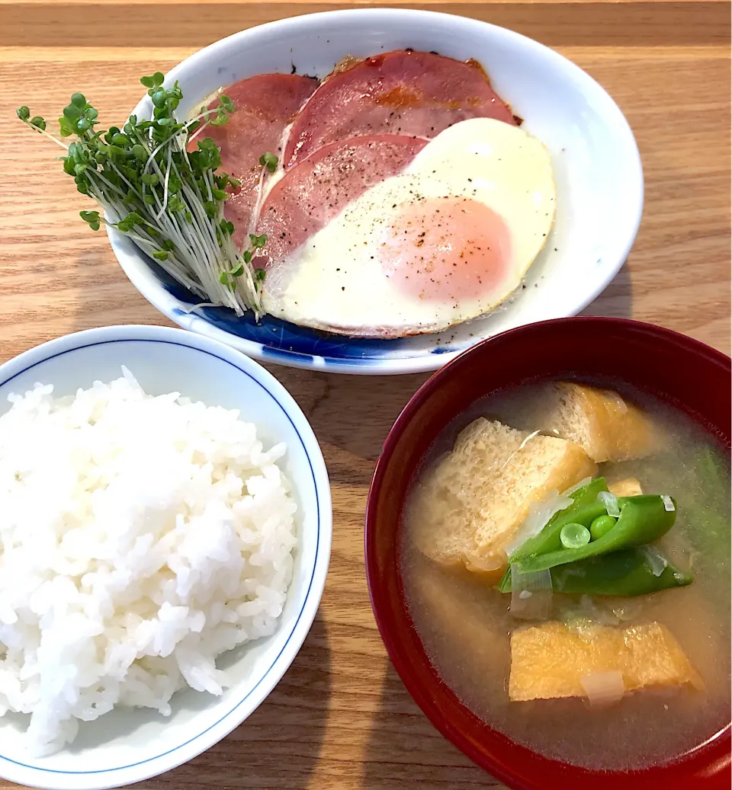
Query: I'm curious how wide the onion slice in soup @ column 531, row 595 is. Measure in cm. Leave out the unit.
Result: 1.1
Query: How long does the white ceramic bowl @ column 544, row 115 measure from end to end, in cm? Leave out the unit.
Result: 19.6
